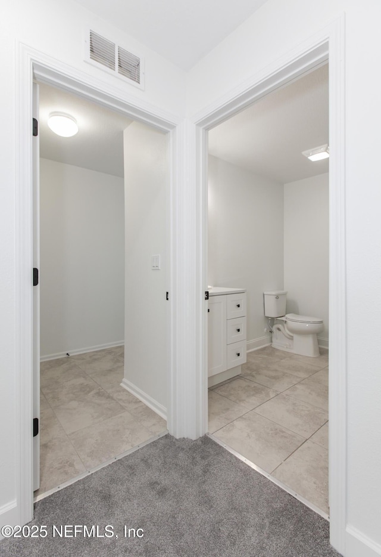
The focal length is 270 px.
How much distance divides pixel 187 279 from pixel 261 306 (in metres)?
2.42

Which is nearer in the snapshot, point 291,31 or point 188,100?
point 291,31

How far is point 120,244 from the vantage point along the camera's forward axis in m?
4.06

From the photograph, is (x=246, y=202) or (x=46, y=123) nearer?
(x=46, y=123)

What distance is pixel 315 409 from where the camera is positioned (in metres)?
2.19

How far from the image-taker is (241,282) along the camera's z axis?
361 cm

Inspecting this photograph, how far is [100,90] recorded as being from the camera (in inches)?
55.9

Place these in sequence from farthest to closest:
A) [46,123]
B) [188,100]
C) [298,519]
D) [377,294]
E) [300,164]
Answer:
[300,164] → [46,123] → [188,100] → [298,519] → [377,294]

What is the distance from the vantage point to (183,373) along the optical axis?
1785mm

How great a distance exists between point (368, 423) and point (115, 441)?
151cm

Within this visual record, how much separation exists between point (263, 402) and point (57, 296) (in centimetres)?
277

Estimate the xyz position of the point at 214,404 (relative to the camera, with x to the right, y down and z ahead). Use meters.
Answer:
(0.20, 1.07, 2.28)

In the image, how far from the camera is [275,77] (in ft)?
4.32

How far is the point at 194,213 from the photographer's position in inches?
68.4

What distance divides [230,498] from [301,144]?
3.14 metres

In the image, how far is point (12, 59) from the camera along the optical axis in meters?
1.14

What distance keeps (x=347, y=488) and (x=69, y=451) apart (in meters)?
1.54

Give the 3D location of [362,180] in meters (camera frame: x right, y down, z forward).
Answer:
(0.64, -0.37, 1.00)

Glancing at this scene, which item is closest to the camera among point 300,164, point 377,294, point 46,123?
point 377,294

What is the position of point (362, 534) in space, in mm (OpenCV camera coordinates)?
(656, 971, 1020)

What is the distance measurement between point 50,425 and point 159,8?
2682 mm

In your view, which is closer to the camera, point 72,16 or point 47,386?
point 72,16

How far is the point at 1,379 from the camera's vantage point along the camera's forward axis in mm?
1145
